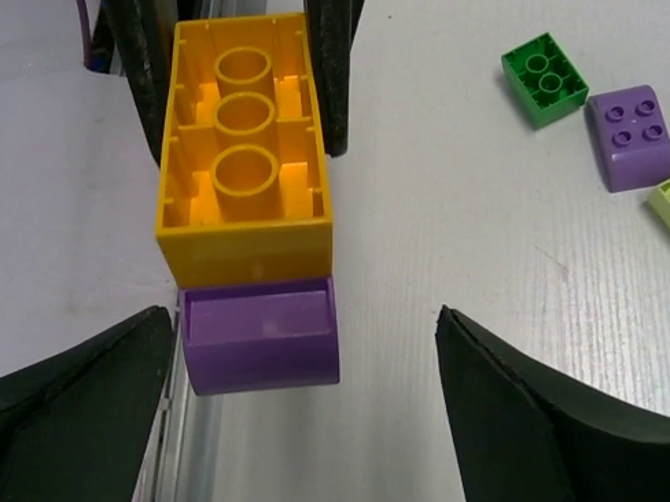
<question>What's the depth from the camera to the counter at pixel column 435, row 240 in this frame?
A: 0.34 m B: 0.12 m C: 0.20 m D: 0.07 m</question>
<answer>A</answer>
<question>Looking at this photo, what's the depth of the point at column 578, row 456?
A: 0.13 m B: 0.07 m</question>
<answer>B</answer>
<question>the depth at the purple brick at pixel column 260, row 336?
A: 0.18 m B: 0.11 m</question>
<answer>B</answer>
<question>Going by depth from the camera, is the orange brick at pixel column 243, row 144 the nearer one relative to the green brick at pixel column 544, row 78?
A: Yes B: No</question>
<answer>A</answer>
